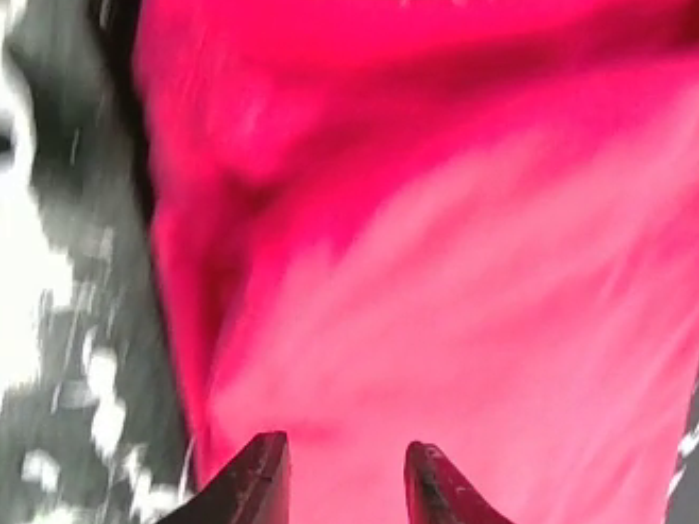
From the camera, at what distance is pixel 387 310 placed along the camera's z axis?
0.208 m

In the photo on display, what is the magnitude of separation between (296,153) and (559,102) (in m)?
0.069

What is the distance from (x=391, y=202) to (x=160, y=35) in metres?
0.060

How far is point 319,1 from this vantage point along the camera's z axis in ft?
0.618

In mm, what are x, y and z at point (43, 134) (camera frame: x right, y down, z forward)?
(-62, -26, 172)

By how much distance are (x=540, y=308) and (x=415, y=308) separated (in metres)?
0.049

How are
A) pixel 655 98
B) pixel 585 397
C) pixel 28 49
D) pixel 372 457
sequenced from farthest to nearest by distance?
pixel 585 397, pixel 372 457, pixel 655 98, pixel 28 49

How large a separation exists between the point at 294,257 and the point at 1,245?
6.2 cm

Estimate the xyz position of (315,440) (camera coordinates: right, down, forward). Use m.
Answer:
(-0.009, 0.049, 0.222)

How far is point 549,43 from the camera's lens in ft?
0.730

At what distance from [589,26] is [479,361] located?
9.7 centimetres

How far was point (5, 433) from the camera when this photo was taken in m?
0.195

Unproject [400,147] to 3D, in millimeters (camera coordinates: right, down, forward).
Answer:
(12, -26, 194)

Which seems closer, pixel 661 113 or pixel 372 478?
pixel 661 113

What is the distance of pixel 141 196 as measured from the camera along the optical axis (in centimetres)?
18.9

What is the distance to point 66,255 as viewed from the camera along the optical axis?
0.185 m

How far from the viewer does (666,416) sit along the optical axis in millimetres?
315

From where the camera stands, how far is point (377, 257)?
0.195 metres

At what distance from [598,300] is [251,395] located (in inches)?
4.58

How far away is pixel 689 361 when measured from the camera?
0.998 ft

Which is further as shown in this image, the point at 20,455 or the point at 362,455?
the point at 362,455

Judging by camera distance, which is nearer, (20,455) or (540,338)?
(20,455)

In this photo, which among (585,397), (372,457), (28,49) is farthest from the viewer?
(585,397)
